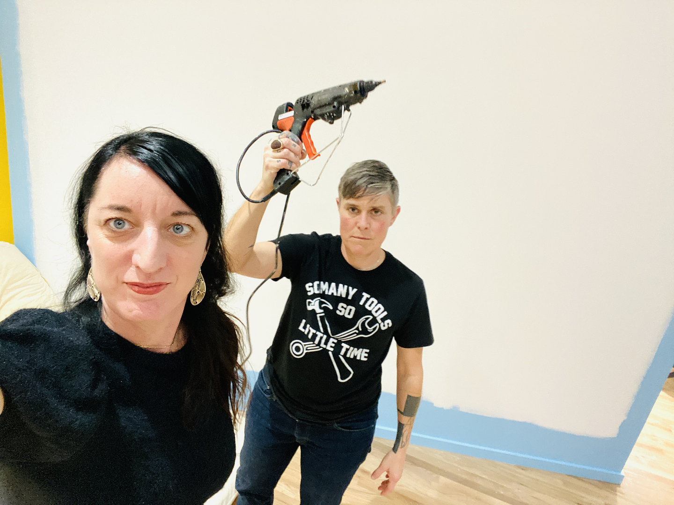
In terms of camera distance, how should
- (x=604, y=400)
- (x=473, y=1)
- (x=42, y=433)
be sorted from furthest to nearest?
(x=604, y=400)
(x=473, y=1)
(x=42, y=433)

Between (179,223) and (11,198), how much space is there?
2.45 metres

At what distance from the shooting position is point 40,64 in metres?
2.03

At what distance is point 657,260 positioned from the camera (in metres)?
1.58

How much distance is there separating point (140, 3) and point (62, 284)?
1812 millimetres

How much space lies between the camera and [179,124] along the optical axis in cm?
194

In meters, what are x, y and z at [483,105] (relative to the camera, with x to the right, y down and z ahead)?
(0.65, -0.65, 1.57)

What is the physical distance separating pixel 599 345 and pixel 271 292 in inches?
66.7

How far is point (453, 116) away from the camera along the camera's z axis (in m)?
1.61

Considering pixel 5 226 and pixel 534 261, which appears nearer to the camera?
pixel 534 261

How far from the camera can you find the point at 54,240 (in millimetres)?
2371

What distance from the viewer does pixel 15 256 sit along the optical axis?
2221mm

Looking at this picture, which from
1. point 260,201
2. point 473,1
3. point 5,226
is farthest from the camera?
point 5,226

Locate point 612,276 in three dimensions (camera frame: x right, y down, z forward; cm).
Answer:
(127, 11, 163)

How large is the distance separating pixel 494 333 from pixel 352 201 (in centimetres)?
119

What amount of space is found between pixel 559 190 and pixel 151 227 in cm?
166

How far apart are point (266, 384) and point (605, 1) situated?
6.41 feet

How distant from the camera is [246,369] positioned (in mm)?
2332

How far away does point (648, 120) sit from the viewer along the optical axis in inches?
57.7

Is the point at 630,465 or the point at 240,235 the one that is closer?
the point at 240,235

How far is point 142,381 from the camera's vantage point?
66 cm

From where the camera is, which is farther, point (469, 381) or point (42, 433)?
point (469, 381)

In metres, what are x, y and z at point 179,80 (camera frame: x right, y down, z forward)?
(-0.83, -0.91, 1.88)
